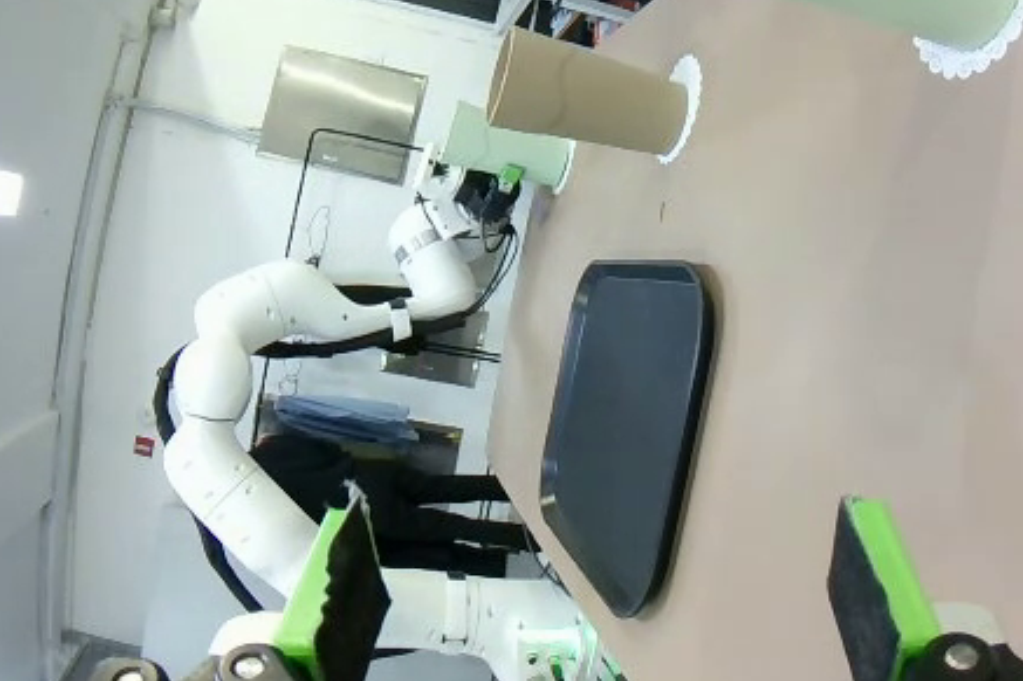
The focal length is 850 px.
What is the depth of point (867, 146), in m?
0.424
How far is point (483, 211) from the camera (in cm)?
120.5
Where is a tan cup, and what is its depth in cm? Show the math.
Location: (553, 87)
Opposite edges: (580, 138), (599, 54)
Apparent size = sqrt((599 - 580)^2 + (138 - 54)^2) = 86 px
Actual size: about 7.1 cm
Distance from the camera = focal length * actual size / apparent size = 850 * 7.1 / 86 = 70.2 cm
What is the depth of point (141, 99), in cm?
417.7
